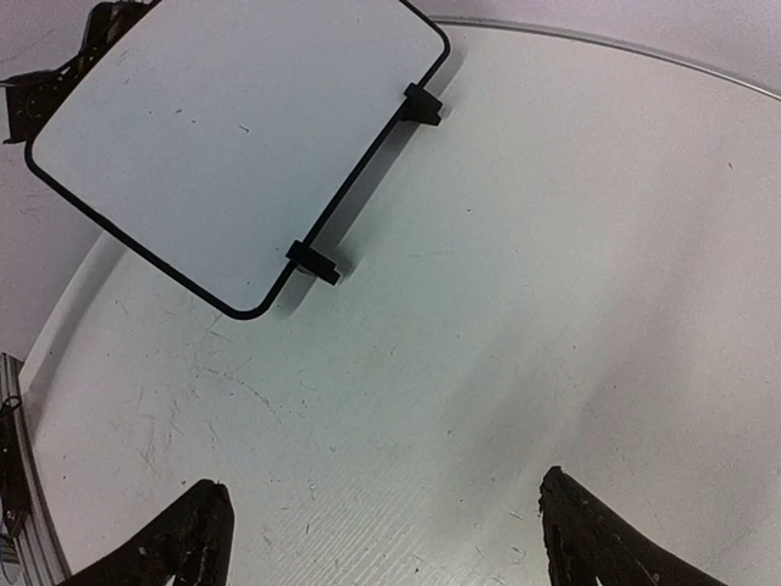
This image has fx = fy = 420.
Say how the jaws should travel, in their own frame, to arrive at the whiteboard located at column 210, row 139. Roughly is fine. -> Left 12 cm / up 7 cm / forward 21 cm
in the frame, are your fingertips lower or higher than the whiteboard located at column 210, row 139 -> Lower
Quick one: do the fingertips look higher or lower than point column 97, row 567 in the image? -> Higher
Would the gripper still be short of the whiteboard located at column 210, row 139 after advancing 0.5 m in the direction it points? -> No
